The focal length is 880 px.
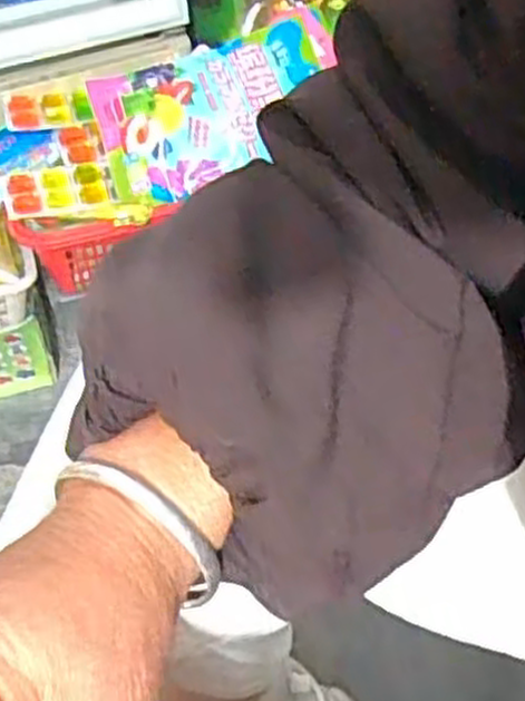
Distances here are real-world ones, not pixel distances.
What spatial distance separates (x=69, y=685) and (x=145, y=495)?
0.06 m

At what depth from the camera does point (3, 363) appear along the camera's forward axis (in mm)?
934

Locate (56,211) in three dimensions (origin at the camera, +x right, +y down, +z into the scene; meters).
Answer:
(-0.202, -0.136, 0.840)

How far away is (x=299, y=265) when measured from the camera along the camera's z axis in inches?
11.22

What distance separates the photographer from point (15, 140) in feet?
2.90

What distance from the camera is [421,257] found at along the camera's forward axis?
292 mm

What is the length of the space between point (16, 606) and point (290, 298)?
0.12 meters

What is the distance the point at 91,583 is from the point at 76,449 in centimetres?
6.6

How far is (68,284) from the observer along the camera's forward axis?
0.93 meters

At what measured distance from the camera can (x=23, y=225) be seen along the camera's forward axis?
838mm

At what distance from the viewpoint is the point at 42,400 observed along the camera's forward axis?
3.188 ft

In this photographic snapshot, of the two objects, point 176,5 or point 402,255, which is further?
point 176,5

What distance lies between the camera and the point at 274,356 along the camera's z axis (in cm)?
26.7

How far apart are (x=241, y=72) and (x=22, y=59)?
0.24 metres

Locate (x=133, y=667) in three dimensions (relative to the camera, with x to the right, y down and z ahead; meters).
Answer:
(-0.033, 0.078, 0.237)

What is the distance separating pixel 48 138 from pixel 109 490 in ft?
2.29

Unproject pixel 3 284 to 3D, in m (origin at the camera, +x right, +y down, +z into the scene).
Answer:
(-0.260, -0.066, 0.872)

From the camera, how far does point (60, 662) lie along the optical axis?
226mm
